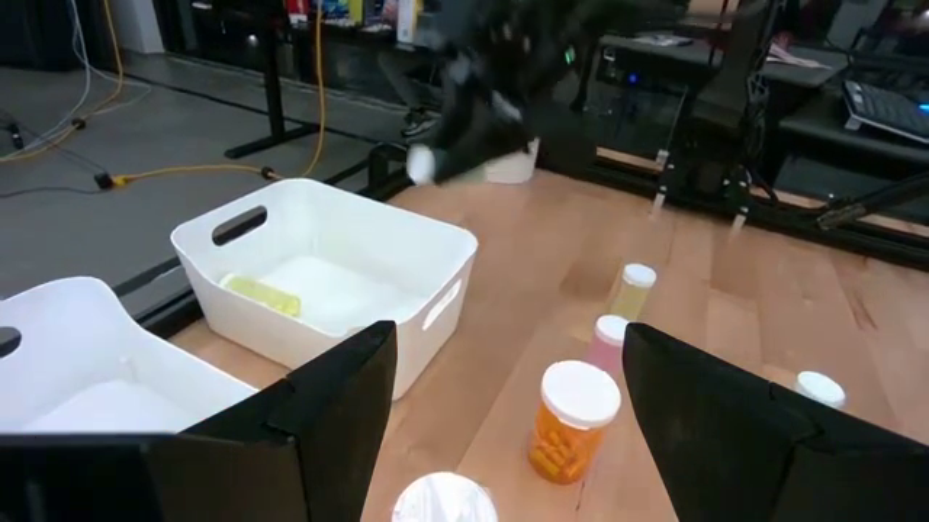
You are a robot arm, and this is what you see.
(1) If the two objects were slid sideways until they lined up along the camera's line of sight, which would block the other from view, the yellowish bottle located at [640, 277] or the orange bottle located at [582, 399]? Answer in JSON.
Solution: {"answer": "the orange bottle"}
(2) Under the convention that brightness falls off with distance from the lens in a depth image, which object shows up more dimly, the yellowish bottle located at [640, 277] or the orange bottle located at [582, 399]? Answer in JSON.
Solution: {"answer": "the yellowish bottle"}
